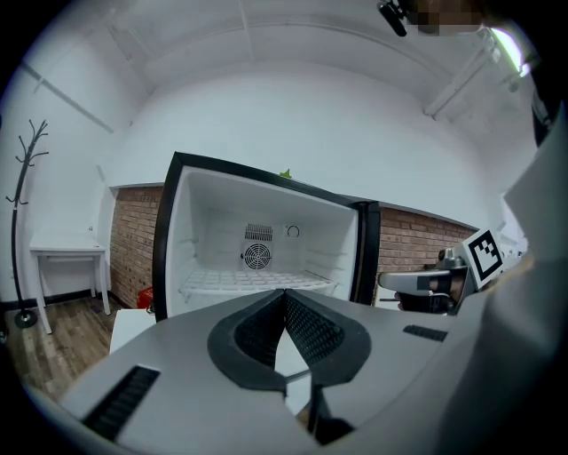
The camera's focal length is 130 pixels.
<question>What's the depth of the spot at pixel (398, 150) in this frame? Round it. Write numbers in words.</question>
<answer>Seventy-eight centimetres</answer>
<question>Quick one: the spot at pixel (278, 301) nearer the lens than the spot at pixel (168, 220)? Reply YES or NO.</question>
<answer>YES</answer>
<question>Give me the direct distance from the spot at pixel (168, 220) to the spot at pixel (398, 150). Round it. Write numbers in words.</question>
<answer>One hundred thirty-seven centimetres</answer>
<question>The spot at pixel (348, 139) or the spot at pixel (217, 322), farther from camera?</question>
<answer>The spot at pixel (348, 139)</answer>
<question>How much further from the lens than the spot at pixel (325, 245) is the spot at pixel (395, 185)? Round it. Write numbers in words.</question>
<answer>Thirty-eight centimetres</answer>
